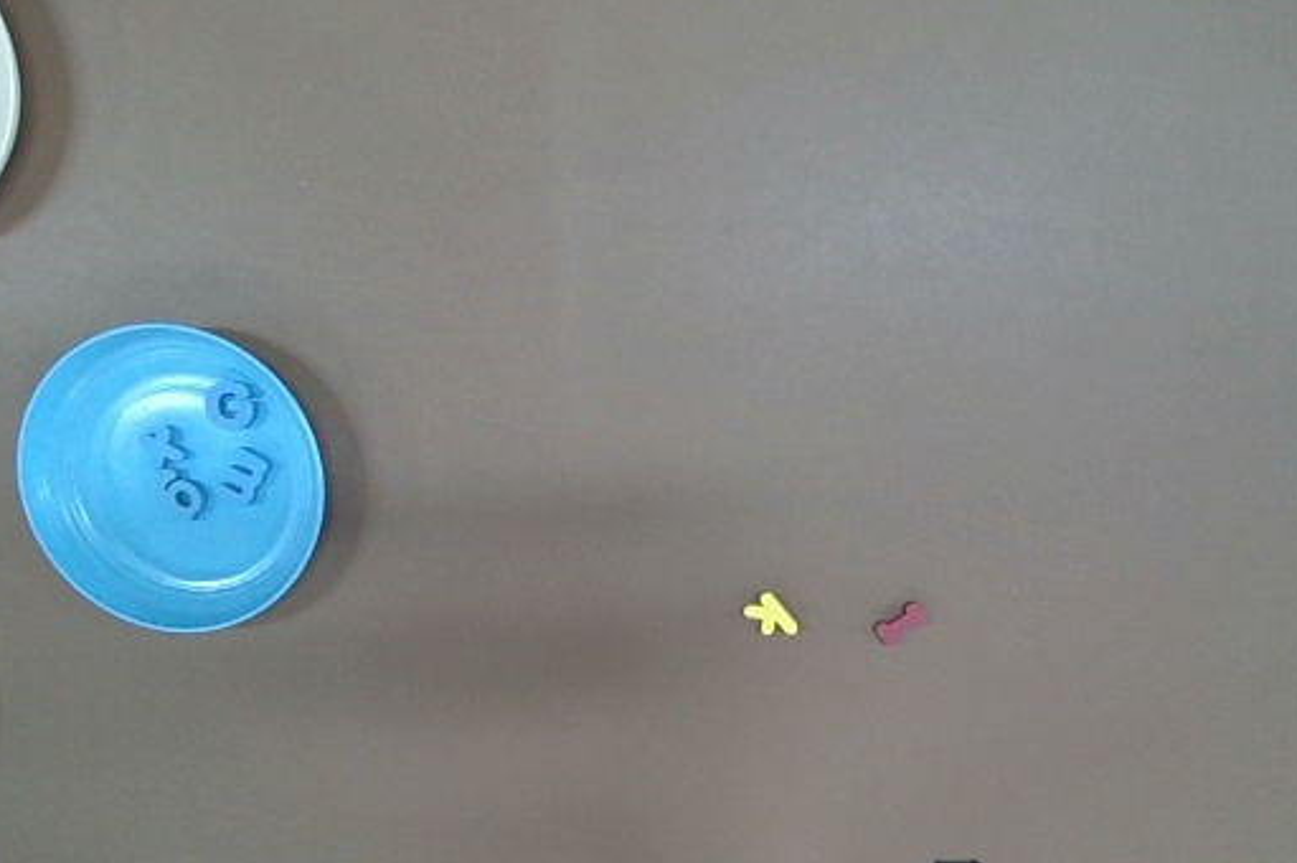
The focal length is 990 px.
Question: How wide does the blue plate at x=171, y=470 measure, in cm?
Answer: Approximately 19.6 centimetres.

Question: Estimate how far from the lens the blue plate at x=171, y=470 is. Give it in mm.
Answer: Approximately 634 millimetres.

